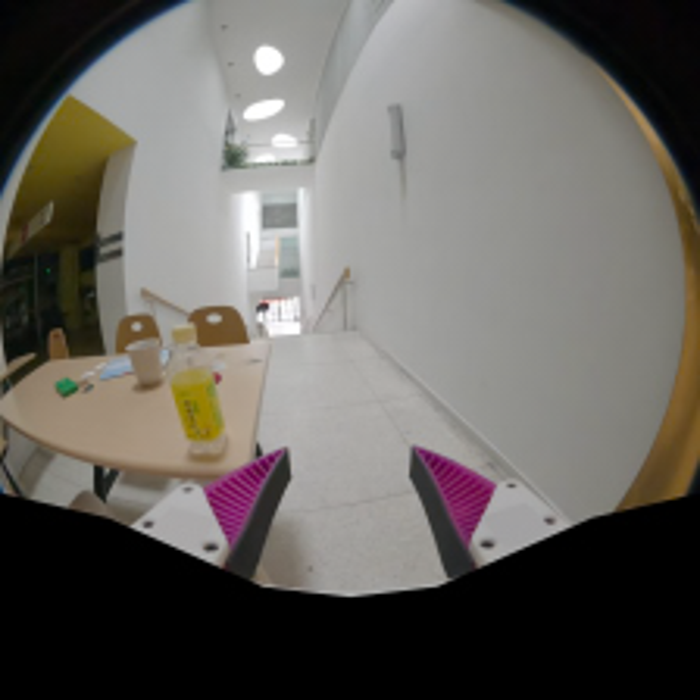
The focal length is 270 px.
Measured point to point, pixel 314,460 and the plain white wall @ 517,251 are 1.5 metres apart.
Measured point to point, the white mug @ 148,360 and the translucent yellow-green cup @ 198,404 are 0.3 metres apart.
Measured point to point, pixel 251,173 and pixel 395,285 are 6.1 metres apart.
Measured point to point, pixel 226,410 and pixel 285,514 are 0.9 metres apart.
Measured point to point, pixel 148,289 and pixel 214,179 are 3.7 metres apart.
